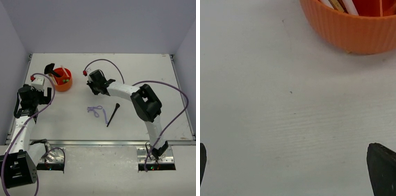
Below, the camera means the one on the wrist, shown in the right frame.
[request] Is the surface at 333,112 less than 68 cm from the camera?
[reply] yes
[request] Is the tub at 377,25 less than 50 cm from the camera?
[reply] yes
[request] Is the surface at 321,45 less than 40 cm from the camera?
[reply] yes
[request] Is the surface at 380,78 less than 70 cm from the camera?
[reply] yes
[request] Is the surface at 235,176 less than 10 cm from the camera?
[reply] no
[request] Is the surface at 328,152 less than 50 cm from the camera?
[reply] yes
